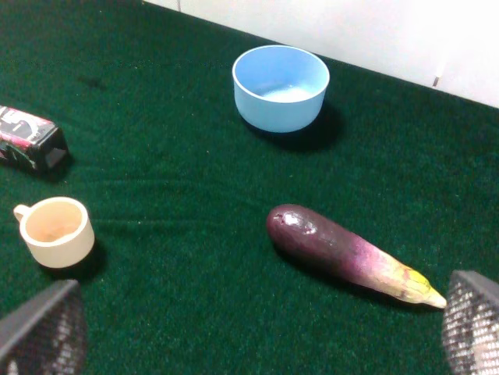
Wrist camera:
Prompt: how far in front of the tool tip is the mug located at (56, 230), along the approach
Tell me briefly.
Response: The mug located at (56, 230): 304 mm.

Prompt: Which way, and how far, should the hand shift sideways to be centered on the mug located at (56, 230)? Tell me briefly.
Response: Maybe 186 mm left.

